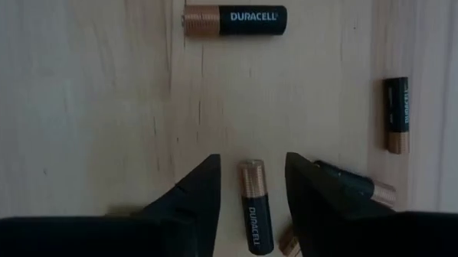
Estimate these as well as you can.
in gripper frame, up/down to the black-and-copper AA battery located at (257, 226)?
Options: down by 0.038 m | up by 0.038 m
down by 0.038 m
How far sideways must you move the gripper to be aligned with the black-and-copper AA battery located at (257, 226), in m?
Right by 0.007 m
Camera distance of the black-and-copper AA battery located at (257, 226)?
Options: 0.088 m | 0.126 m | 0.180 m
0.126 m
